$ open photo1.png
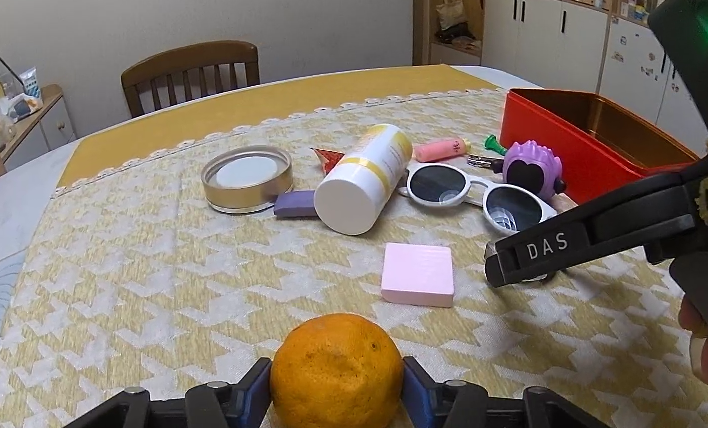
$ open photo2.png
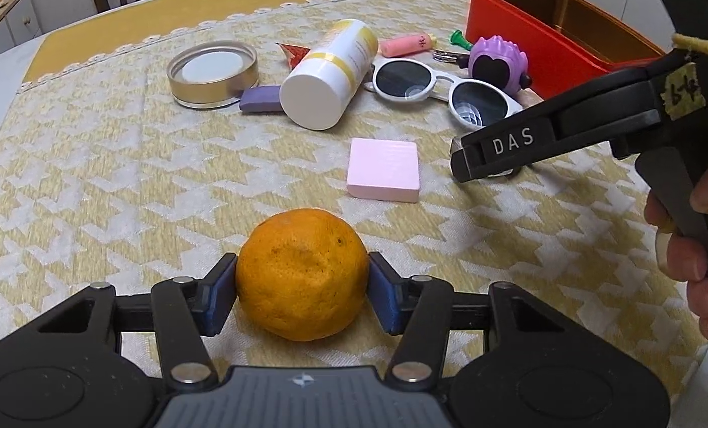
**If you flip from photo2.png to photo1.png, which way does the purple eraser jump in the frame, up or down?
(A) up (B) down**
(B)

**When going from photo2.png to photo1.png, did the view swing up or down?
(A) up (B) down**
(A)

